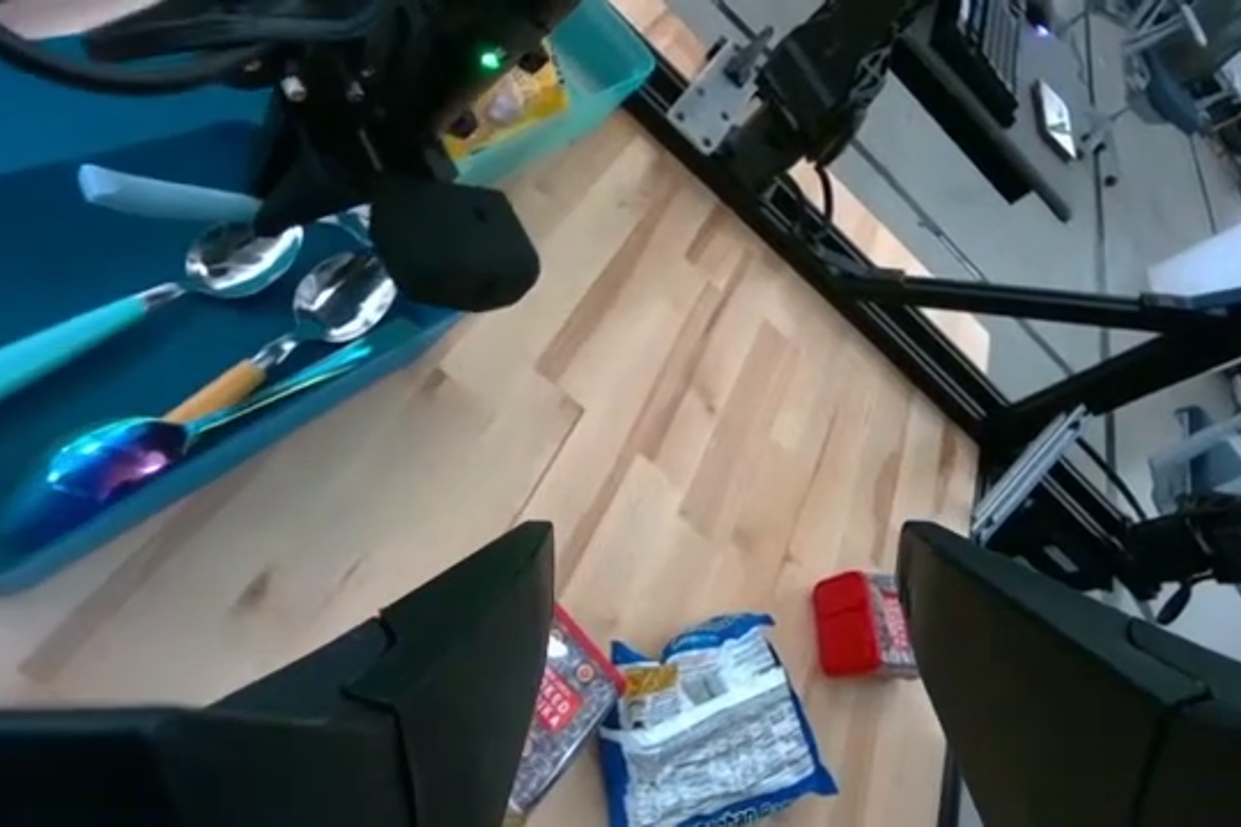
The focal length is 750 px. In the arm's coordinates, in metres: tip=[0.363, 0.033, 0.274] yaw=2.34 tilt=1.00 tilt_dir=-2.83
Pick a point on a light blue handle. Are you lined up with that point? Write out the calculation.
Light blue handle: pixel (63, 345)
Going straight down, the gripper lands at: (311, 737)
Offset right in the picture ≈ -0.135 m
Offset up in the picture ≈ 0.146 m
Picture right, in the arm's axes = (cos(yaw), sin(yaw)) = (cos(2.34), sin(2.34)) = (-0.696, 0.718)
Picture up, in the arm's axes = (-sin(yaw), cos(yaw)) = (-0.718, -0.696)
Move = offset right * picture right + offset up * picture up = -0.135 * (-0.696, 0.718) + 0.146 * (-0.718, -0.696) = (-0.011, -0.199) m
New position = tip + move = (0.363, 0.033) + (-0.011, -0.199) = (0.352, -0.166) m
Distance to move = sqrt((-0.011)^2 + (-0.199)^2) = 0.199 m
Lined up (within 0.02 m)? 0.199 >= 0.02, so no
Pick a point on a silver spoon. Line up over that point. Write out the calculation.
Silver spoon: pixel (343, 292)
Going straight down, the gripper lands at: (311, 737)
Offset right in the picture ≈ -0.035 m, ignoring height (the point only appears right of the landing spot because of the viewpoint)
Offset up in the picture ≈ 0.204 m
Picture right, in the arm's axes = (cos(yaw), sin(yaw)) = (cos(2.34), sin(2.34)) = (-0.696, 0.718)
Picture up, in the arm's axes = (-sin(yaw), cos(yaw)) = (-0.718, -0.696)
Move = offset right * picture right + offset up * picture up = -0.035 * (-0.696, 0.718) + 0.204 * (-0.718, -0.696) = (-0.122, -0.167) m
New position = tip + move = (0.363, 0.033) + (-0.122, -0.167) = (0.241, -0.134) m
Distance to move = sqrt((-0.122)^2 + (-0.167)^2) = 0.207 m
Already lined up (within 0.02 m)? 0.207 >= 0.02, so no
